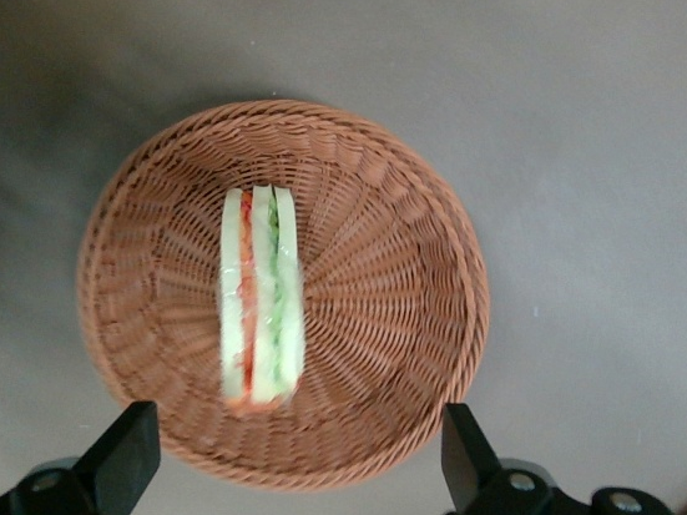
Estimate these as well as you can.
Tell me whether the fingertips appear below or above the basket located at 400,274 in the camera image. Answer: below
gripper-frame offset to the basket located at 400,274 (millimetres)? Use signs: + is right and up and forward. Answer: (60, 2, 212)
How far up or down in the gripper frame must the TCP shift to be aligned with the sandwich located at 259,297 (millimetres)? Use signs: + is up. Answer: 3
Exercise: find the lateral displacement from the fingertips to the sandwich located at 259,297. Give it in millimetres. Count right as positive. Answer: -37
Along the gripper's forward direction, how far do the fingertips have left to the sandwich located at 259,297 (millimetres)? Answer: 140
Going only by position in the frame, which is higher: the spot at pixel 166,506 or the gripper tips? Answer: the gripper tips
